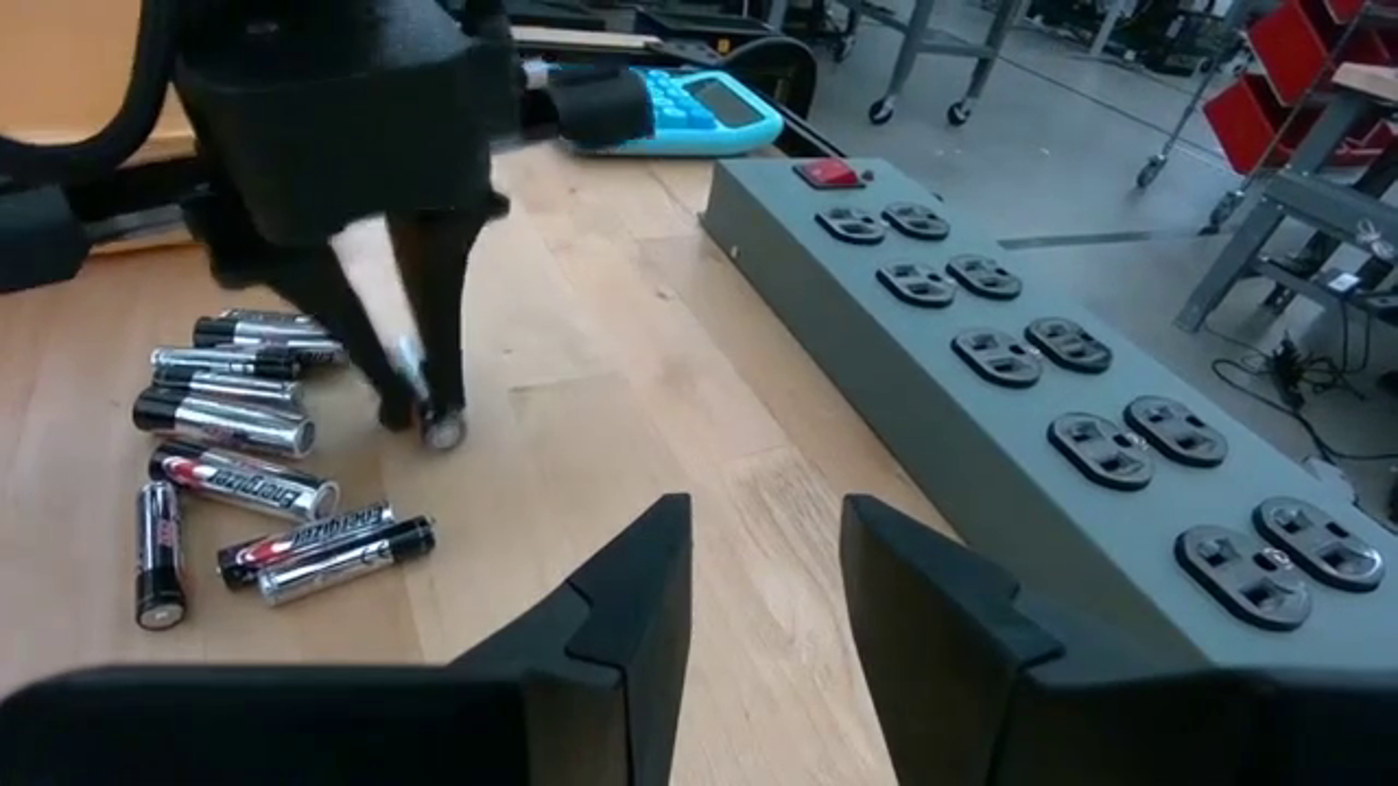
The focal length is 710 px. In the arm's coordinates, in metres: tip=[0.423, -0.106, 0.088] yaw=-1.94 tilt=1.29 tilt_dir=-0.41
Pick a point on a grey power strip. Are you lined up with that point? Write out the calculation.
Grey power strip: pixel (1049, 415)
Spot straight below the gripper: below the picture
Error right in the picture ≈ 0.114 m
Error up in the picture ≈ 0.110 m
Picture right, in the arm's axes = (cos(yaw), sin(yaw)) = (cos(-1.94), sin(-1.94)) = (-0.361, -0.933)
Picture up, in the arm's axes = (-sin(yaw), cos(yaw)) = (0.933, -0.361)
Move = error right × picture right + error up × picture up = 0.114 × (-0.361, -0.933) + 0.110 × (0.933, -0.361) = (0.061, -0.146) m
Goal = tip + move = (0.423, -0.106) + (0.061, -0.146) = (0.484, -0.252) m
Distance to move = √(0.061² + (-0.146)²) = 0.158 m
Lined up (within 0.02 m)? 0.158 ≥ 0.02, so no
